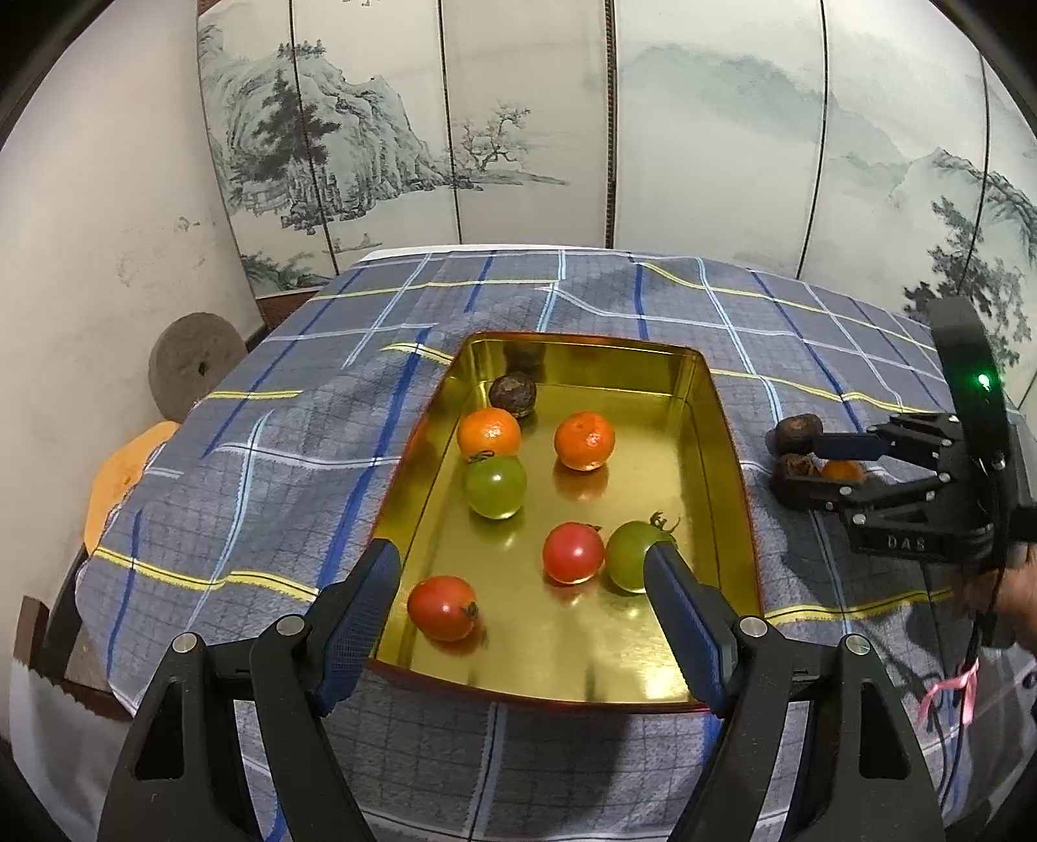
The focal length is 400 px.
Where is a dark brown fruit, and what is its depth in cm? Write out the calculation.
Location: (512, 393)
Edge pixels: (493, 382), (534, 402)
Span in pixels = sqrt((534 - 493)**2 + (402 - 382)**2) = 46 px
True span ~ 3.4 cm
Depth = focal length * true span / span in pixels = 400 * 3.4 / 46 = 29.6 cm
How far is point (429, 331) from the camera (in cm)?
32.0
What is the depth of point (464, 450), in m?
0.24
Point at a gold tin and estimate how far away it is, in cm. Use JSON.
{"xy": [588, 644], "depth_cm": 17.5}
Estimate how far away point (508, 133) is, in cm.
78.2
